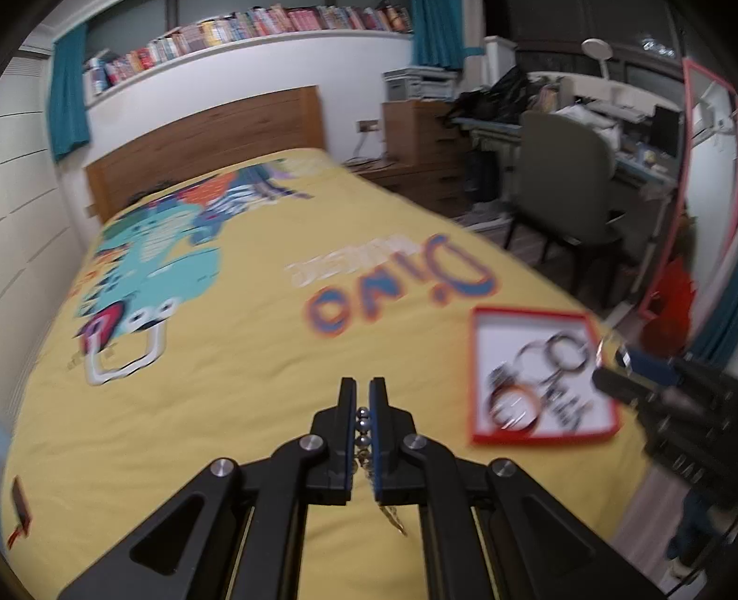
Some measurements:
How far does pixel (418,367) lie from the point of view of this shot (inches)?
14.7 inches.

Can you estimate how far pixel (326,541) is from pixel (338,88) (inches)?
80.9 inches.

Kindly provide the distance between pixel (550,140) and pixel (163,123). I need it in inches.
75.3 inches.

What's the distance between pixel (464,141) and pixel (302,291) (inches)?
67.2 inches.

From the camera, how far is pixel (338,88) (inches)?
58.5 inches.

Depth reading at pixel (326,541) (inches)?
8.2 inches.

Out of pixel (163,123) and pixel (550,140), which is closer in?
Pixel (550,140).

Compared with pixel (302,291), is pixel (464,141) closer to the camera? Reply YES or NO.
NO.

